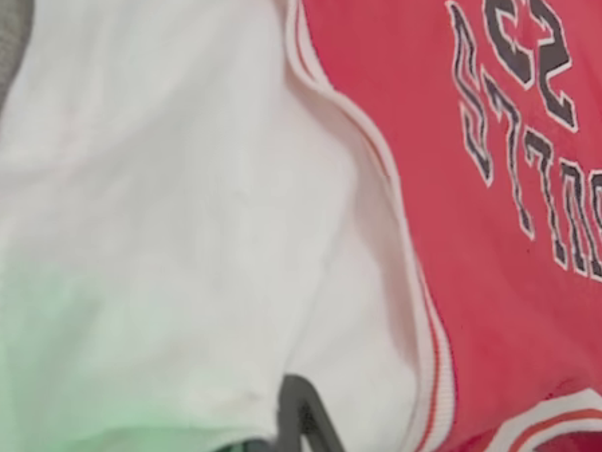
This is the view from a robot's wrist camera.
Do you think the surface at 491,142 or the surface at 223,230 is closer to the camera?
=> The surface at 223,230
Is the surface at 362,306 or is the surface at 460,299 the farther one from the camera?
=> The surface at 460,299
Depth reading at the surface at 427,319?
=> 144 millimetres
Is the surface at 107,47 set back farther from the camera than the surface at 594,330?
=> No
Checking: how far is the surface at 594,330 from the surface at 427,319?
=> 147 millimetres
